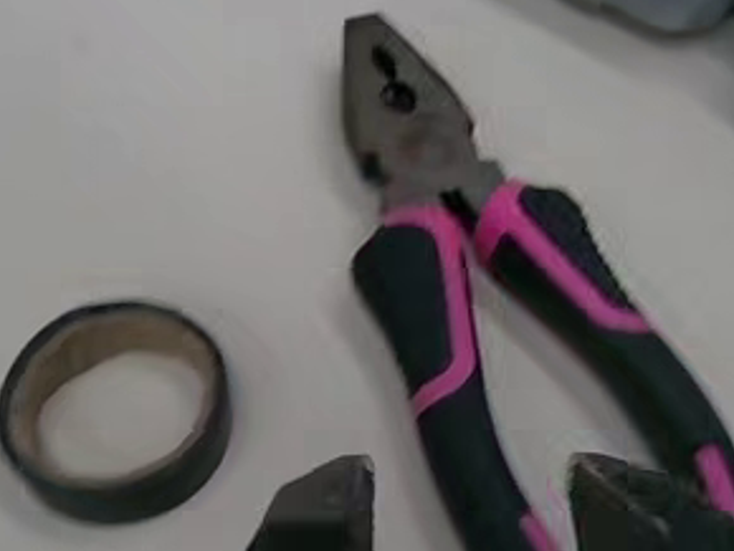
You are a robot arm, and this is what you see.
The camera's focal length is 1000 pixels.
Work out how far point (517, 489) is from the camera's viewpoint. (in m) 0.168
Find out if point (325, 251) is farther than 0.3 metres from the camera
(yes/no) No
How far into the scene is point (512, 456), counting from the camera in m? 0.181
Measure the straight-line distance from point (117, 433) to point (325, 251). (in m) 0.057
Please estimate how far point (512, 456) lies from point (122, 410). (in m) 0.075
